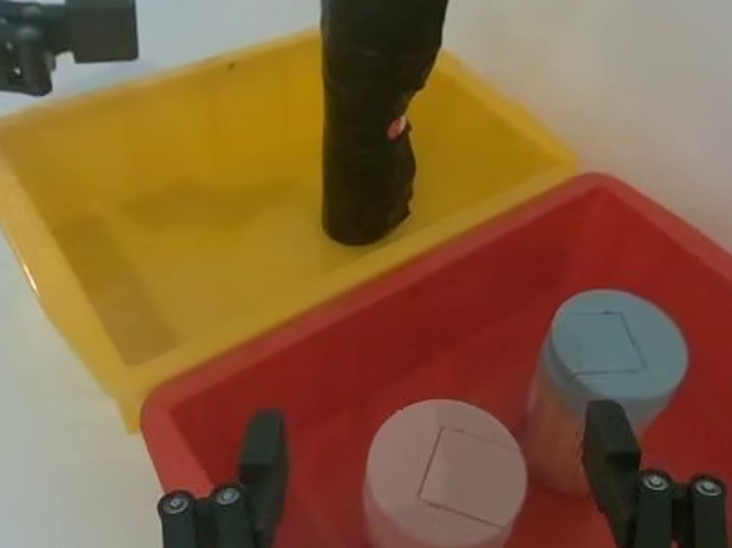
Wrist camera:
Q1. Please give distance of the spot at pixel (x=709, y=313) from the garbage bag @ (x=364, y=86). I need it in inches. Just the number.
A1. 7.3

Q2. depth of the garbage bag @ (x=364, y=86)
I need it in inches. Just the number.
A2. 12.0

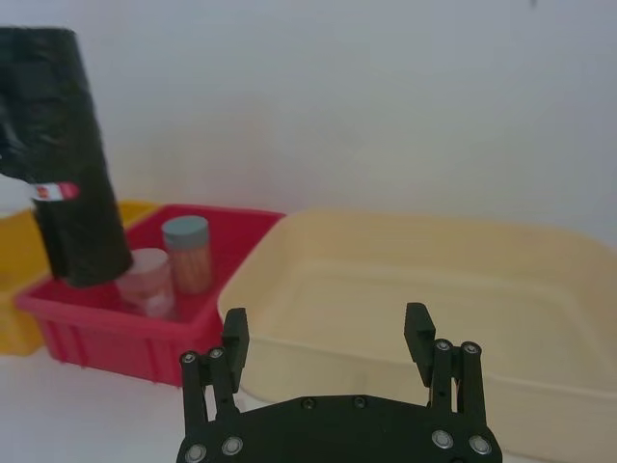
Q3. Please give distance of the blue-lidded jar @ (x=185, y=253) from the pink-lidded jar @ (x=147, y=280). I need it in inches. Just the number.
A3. 2.4

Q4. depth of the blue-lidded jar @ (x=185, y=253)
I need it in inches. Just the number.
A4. 16.3

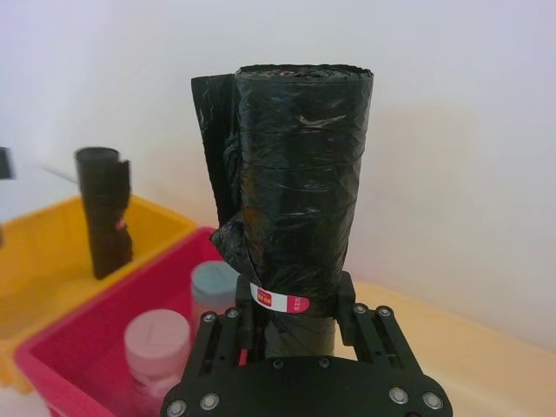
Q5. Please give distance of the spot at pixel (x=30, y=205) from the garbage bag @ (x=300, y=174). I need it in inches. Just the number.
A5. 24.8

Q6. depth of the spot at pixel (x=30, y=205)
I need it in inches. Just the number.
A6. 22.7

